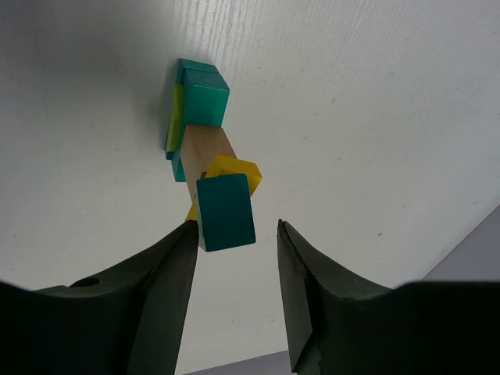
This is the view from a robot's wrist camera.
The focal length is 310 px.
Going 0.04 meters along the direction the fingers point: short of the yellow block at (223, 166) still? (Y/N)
N
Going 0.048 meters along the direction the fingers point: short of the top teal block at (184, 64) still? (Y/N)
Y
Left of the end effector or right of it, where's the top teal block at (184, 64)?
left
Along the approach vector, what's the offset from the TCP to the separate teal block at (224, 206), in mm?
6 millimeters
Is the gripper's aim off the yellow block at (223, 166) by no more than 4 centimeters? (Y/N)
Y
